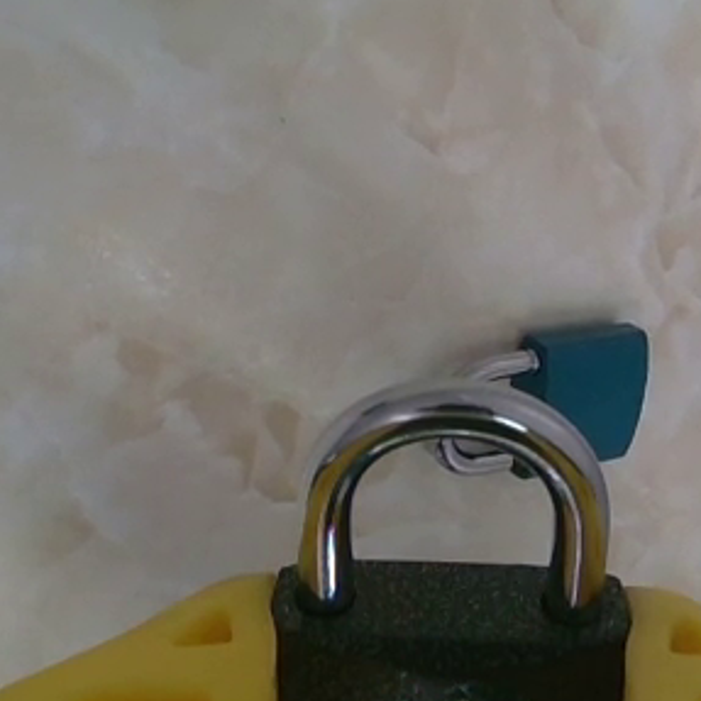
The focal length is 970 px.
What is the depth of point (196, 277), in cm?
19.1
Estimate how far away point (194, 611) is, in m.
0.085
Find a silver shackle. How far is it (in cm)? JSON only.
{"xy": [494, 416], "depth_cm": 8.2}
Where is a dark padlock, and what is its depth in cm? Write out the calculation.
Position in the image: (450, 692)
Edge pixels: (274, 619), (628, 619)
Apparent size = 628 - 274 = 354 px
Actual size ≈ 3.1 cm
Distance = focal length · actual size / apparent size = 970 · 3.1 / 354 = 8.5 cm
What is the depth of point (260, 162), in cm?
19.1
